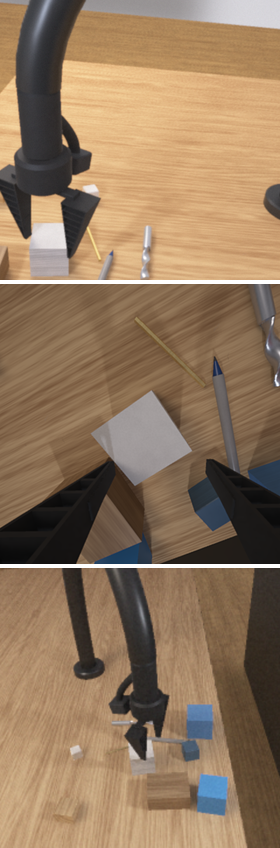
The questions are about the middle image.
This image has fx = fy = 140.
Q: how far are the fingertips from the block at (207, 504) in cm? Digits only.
7
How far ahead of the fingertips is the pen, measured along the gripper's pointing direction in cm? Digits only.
4
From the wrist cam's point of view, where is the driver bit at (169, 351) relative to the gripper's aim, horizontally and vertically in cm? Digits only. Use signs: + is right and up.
1, 8
